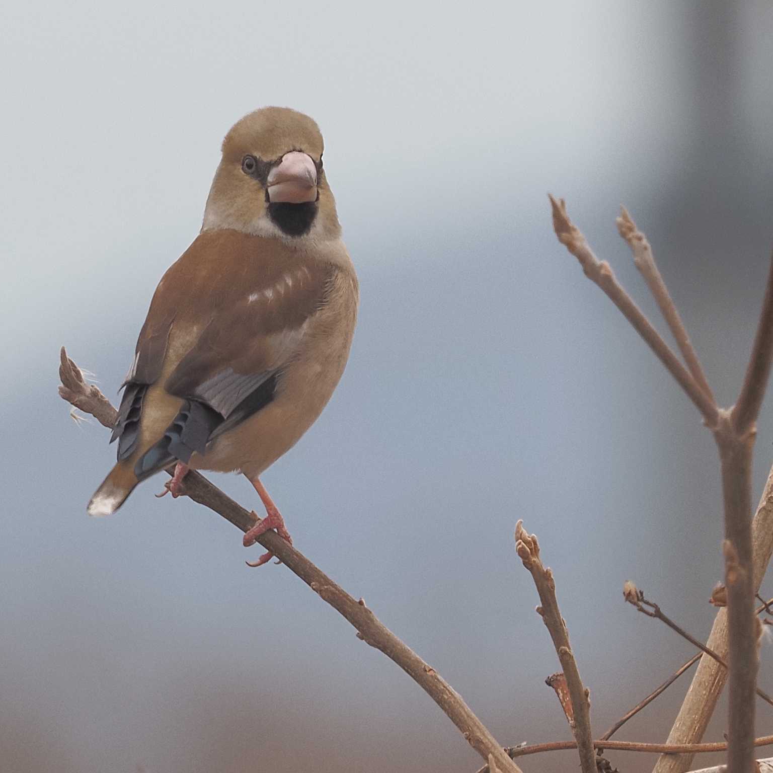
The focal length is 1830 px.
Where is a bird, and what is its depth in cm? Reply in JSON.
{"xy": [241, 324], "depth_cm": 46.8}
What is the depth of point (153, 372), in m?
0.456
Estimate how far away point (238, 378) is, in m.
0.461
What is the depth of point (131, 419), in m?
0.445
